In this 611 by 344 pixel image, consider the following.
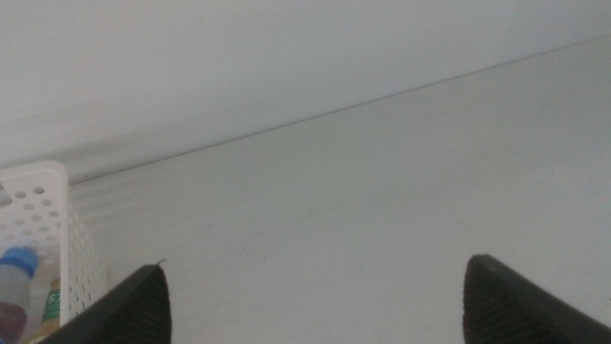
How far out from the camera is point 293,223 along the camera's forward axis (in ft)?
1.78

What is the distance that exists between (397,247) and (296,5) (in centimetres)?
27.9

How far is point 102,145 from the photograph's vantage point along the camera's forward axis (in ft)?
1.82

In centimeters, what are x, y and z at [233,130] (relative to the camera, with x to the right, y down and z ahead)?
(-9.2, -5.2, 61.4)

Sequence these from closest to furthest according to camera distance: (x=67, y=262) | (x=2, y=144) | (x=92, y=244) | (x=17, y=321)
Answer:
(x=67, y=262) < (x=17, y=321) < (x=92, y=244) < (x=2, y=144)

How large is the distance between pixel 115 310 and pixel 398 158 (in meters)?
0.53

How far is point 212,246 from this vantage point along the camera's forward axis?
52.7 centimetres

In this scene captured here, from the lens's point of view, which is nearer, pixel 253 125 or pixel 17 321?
pixel 17 321

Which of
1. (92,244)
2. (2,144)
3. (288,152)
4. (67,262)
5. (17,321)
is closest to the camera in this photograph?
(67,262)

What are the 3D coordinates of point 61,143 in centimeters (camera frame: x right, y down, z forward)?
(-26.8, -3.1, 53.2)

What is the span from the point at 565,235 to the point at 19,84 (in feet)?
1.88

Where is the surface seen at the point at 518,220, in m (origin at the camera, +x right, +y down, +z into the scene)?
(0.233, 0.053, 0.535)

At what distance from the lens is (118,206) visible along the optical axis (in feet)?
1.85

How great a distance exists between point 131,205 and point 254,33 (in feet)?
0.80

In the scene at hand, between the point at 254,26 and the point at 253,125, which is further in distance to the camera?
the point at 253,125

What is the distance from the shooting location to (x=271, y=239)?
0.53m

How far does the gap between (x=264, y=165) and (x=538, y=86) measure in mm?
396

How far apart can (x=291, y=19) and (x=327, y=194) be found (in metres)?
0.20

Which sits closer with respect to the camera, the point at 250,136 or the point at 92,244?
the point at 92,244

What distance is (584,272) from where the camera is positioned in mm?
491

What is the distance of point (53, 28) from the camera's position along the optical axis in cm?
43.1

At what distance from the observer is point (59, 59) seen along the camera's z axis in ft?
1.49

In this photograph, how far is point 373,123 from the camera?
640mm
